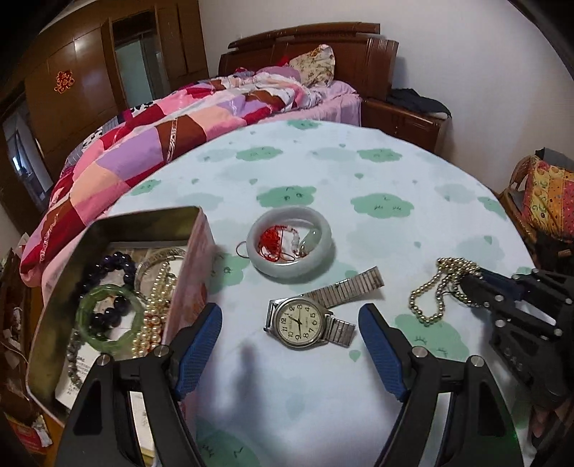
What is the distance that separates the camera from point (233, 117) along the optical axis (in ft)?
2.66

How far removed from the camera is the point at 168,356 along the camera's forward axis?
67 millimetres

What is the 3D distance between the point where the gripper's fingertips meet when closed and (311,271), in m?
0.05

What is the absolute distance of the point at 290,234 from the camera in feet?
0.67

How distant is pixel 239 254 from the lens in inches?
7.73

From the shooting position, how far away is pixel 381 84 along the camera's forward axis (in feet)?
3.48

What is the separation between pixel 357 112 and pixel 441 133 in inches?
21.83

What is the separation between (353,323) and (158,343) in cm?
13.9

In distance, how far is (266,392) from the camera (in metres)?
0.12

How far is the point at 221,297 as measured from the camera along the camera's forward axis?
0.549ft

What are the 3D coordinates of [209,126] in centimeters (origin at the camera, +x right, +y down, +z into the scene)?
(-31.6, -48.0, 73.9)

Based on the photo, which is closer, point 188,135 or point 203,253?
point 203,253

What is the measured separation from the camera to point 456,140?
110.2 cm

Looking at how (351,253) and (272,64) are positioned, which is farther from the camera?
(272,64)

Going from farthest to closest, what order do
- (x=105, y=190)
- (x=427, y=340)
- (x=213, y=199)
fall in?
(x=105, y=190) > (x=213, y=199) > (x=427, y=340)

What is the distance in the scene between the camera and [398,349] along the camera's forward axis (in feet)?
0.24

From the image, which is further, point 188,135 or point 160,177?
point 188,135

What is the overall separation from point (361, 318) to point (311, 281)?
65 mm

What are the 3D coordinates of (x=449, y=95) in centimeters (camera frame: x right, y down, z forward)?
(109.7, -104.1, 92.8)

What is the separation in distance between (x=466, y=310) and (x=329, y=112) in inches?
47.16

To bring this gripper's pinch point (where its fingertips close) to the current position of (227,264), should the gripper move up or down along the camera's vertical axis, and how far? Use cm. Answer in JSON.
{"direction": "up", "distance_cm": 2.0}

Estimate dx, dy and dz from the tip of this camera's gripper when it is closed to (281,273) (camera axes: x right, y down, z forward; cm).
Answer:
(-0.5, -1.5, 3.8)

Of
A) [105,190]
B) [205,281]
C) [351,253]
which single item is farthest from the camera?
[105,190]

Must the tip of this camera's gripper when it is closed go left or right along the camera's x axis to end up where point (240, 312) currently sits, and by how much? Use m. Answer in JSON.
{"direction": "left", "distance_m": 0.036}

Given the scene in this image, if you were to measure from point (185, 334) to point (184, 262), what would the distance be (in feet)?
0.20

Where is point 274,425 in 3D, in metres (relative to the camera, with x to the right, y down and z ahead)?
(-0.009, 0.108, 0.102)

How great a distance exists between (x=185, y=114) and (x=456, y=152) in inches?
67.88
